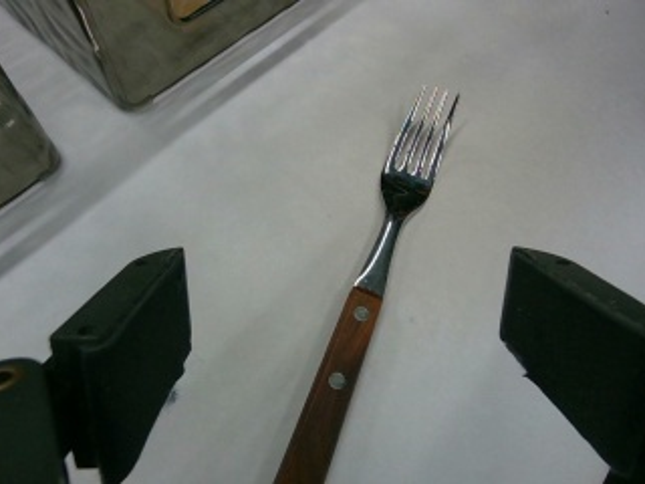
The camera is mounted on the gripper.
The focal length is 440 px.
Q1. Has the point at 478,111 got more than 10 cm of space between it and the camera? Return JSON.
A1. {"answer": true}

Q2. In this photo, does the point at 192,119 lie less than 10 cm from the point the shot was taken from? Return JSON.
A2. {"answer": false}

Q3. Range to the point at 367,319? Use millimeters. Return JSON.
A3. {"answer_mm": 167}

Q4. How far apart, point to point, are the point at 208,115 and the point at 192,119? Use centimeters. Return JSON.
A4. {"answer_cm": 0.8}

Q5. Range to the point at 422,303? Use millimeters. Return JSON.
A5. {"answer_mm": 182}

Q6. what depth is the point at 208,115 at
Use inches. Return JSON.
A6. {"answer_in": 8.3}

